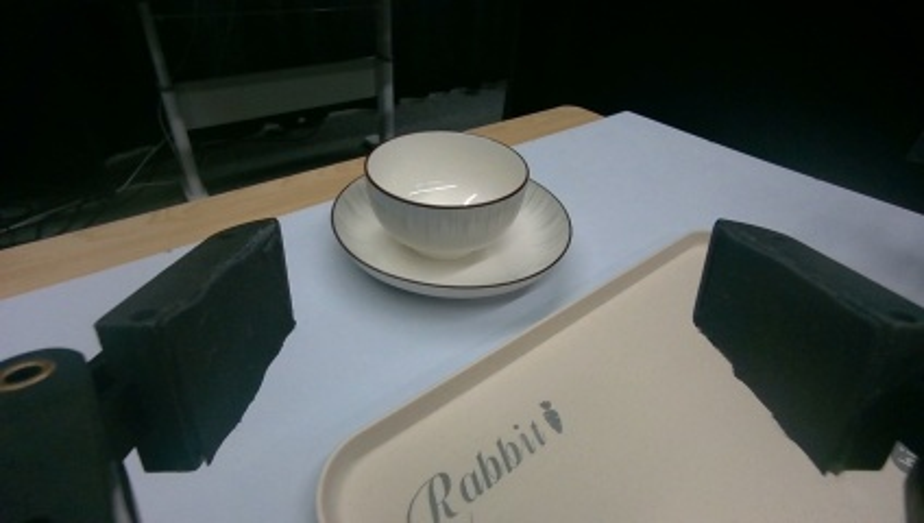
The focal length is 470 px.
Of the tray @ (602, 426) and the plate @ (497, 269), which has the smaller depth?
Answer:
The tray.
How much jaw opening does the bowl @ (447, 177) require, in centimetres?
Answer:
10.1 cm.
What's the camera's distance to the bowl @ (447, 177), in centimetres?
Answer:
38.3 cm.
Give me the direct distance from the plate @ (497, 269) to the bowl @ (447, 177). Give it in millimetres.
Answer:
89 mm.
